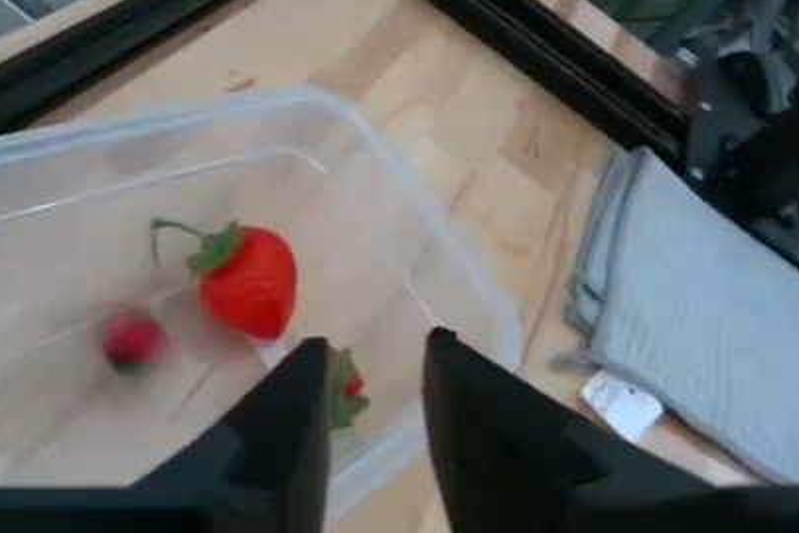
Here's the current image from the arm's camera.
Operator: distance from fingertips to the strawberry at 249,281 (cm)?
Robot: 13.2 centimetres
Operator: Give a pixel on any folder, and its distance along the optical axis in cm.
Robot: I don't see the folder anywhere in the frame.
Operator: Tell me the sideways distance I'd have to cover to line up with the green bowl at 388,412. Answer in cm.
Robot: I'd need a view that shows the green bowl, and this one doesn't.
